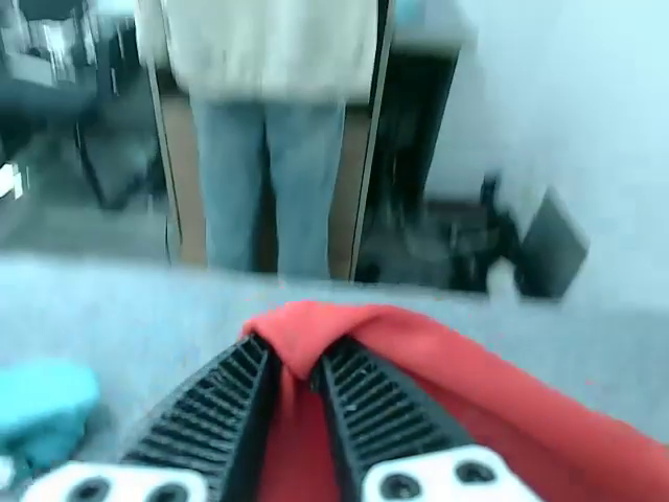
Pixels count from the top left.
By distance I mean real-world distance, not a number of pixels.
The straight-line distance between the spot at pixel (246, 237) and the spot at pixel (310, 269) is 17.7 cm.
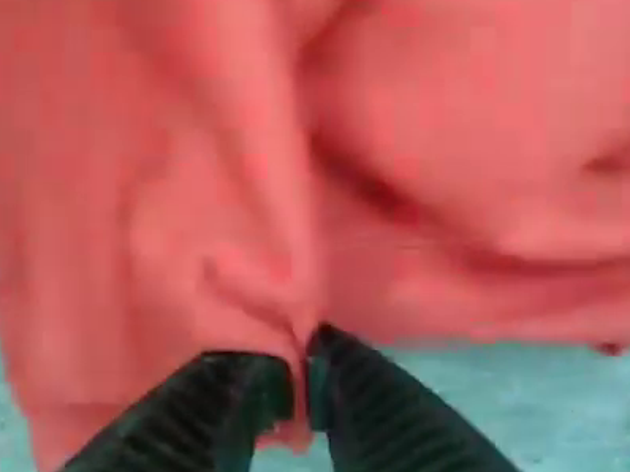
The straight-line distance between the spot at pixel (608, 148) and the spot at pixel (564, 132) is 1.0 cm.
